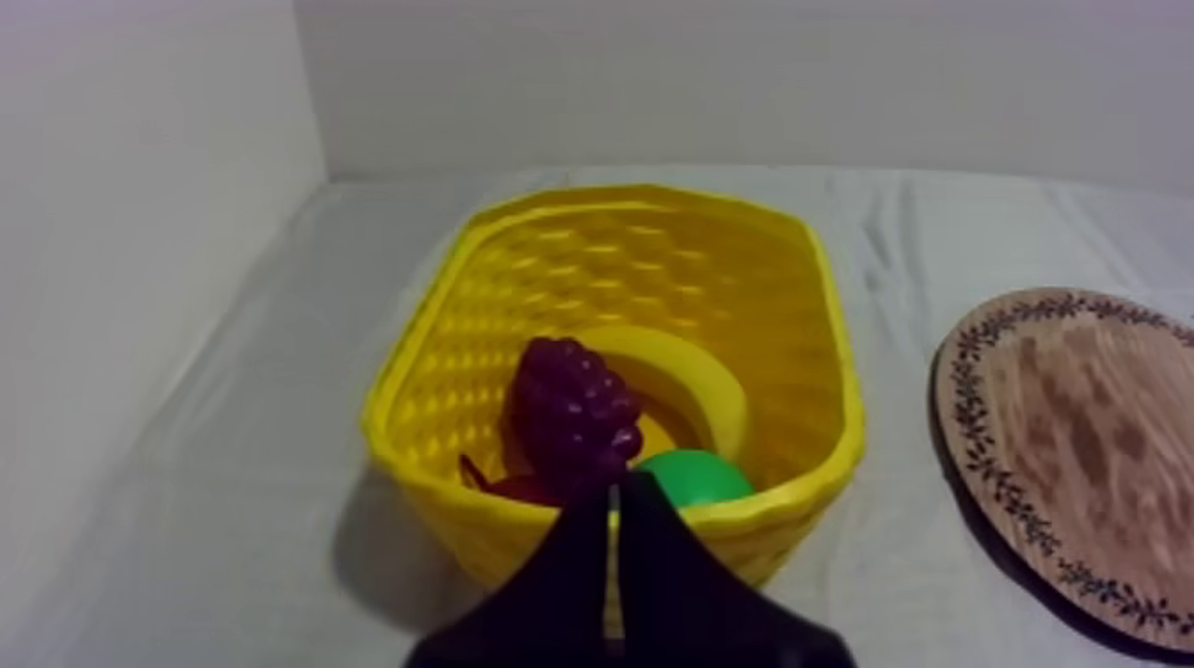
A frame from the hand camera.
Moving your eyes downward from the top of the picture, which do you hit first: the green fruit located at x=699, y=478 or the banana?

the banana

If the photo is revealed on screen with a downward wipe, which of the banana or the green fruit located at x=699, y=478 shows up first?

the banana

